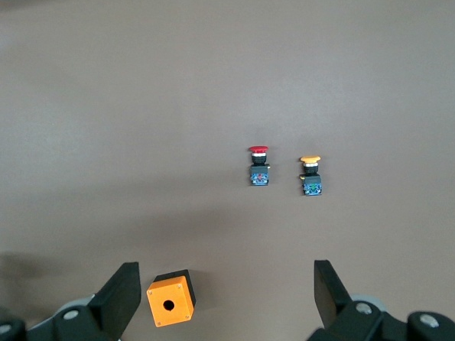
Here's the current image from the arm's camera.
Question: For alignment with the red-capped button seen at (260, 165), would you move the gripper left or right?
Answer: right

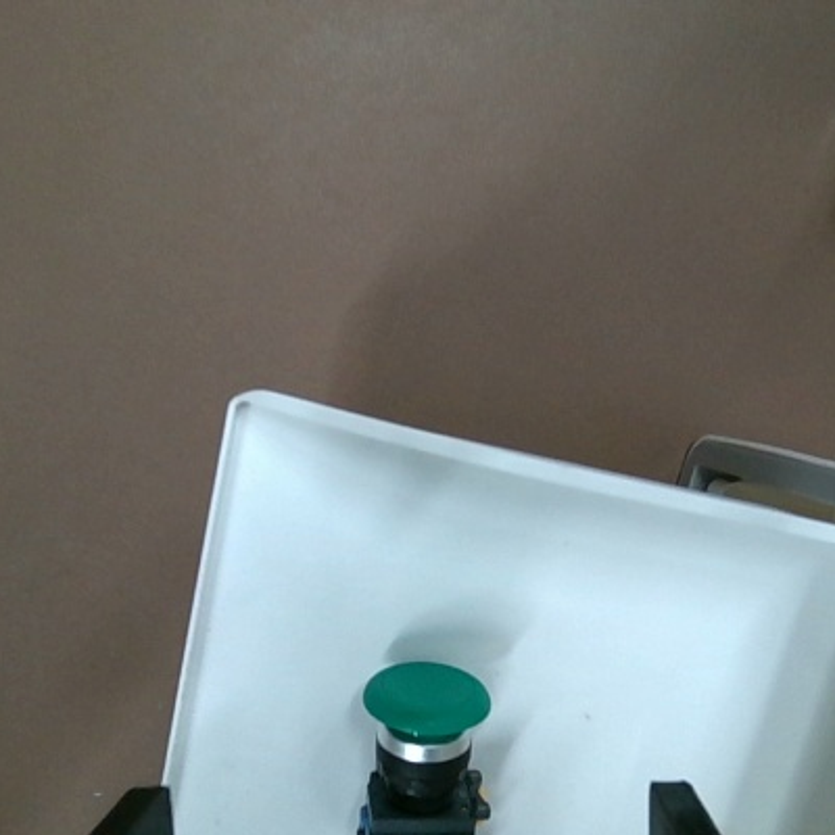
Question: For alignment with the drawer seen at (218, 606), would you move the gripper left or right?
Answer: left

